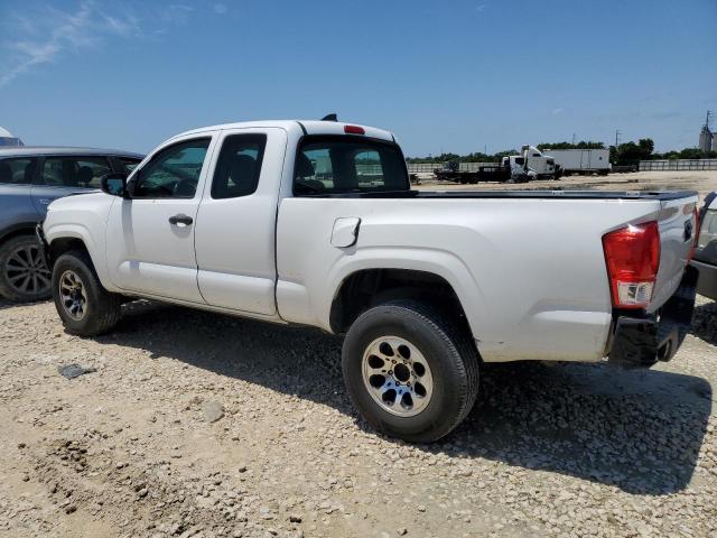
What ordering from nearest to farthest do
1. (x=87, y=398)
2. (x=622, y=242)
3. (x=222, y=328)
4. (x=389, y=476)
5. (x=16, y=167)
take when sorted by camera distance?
(x=622, y=242), (x=389, y=476), (x=87, y=398), (x=222, y=328), (x=16, y=167)

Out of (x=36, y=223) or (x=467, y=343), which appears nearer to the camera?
(x=467, y=343)

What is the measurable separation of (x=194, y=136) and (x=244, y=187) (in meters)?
0.79

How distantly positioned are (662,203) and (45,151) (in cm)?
718

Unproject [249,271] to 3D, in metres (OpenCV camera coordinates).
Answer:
(-0.76, 0.02, 3.70)

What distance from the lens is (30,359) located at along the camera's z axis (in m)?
4.71

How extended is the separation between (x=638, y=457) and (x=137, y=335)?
440 cm

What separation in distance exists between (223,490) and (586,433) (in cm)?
215

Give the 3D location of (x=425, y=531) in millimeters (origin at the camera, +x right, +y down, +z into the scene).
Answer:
(307, 1209, 2441)

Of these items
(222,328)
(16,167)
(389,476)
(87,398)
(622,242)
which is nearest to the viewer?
(622,242)

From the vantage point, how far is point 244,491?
274 cm

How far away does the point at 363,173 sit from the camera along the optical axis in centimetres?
442

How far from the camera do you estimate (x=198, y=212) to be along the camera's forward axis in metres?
3.95

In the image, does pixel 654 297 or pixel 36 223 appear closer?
pixel 654 297

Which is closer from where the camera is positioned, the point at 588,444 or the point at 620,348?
the point at 620,348

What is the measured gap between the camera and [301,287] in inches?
135

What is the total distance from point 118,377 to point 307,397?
161 cm

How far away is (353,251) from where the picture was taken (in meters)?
3.16

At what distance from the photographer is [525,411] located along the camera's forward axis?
3.51m

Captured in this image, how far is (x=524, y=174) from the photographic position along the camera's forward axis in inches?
1684

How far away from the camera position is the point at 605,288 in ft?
8.09

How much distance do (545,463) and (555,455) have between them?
0.37 ft

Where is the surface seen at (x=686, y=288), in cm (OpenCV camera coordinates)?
(206, 12, 334)
